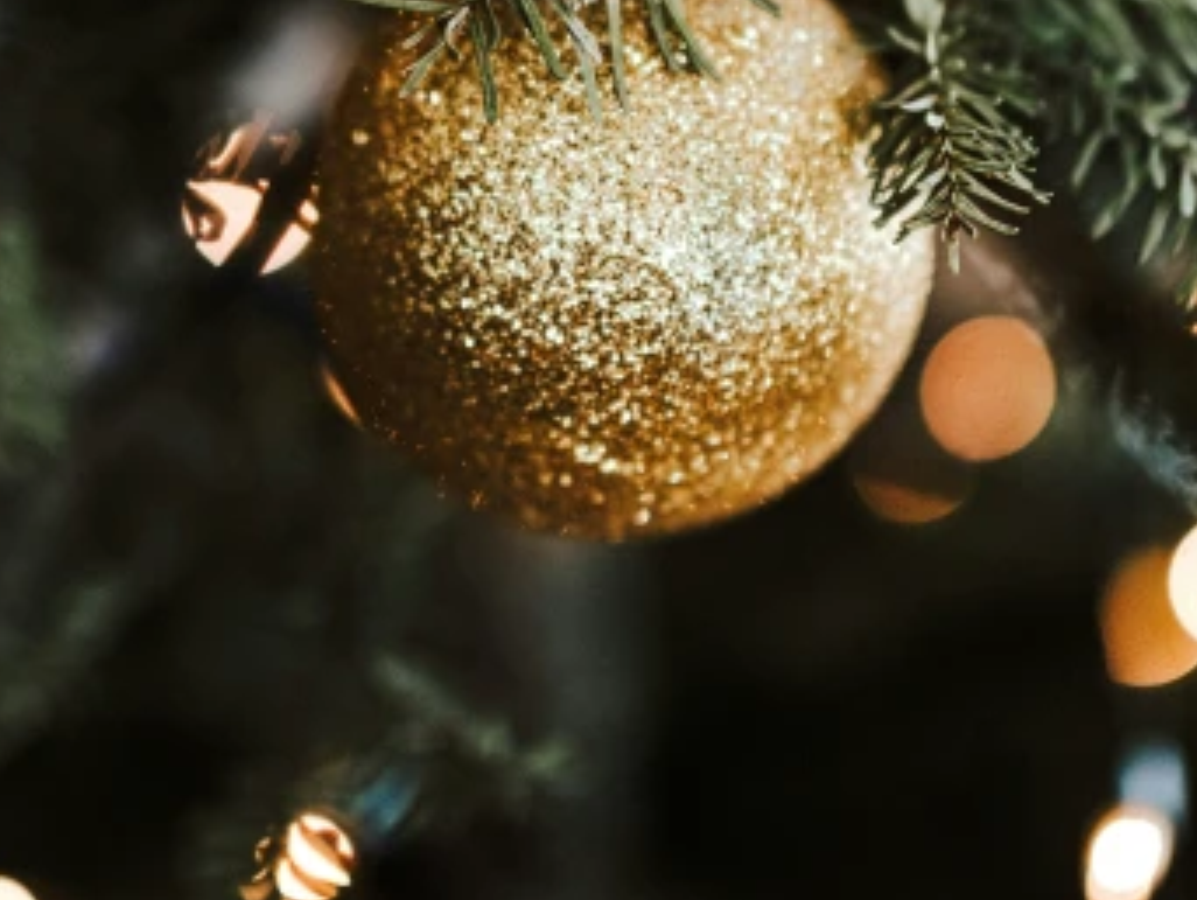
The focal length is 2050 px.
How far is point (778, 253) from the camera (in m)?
0.24
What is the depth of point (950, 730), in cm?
48.8
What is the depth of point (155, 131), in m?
0.37
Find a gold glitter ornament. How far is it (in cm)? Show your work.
Position in the image: (621, 267)
Edge pixels: (320, 302), (922, 239)
Size in pixels = sqrt((922 - 320)^2 + (302 - 239)^2) = 605 px
Physical size ≈ 7.2 cm
Distance from the camera = focal length * physical size / size in pixels = 2050 * 7.2 / 605 = 24.4 cm
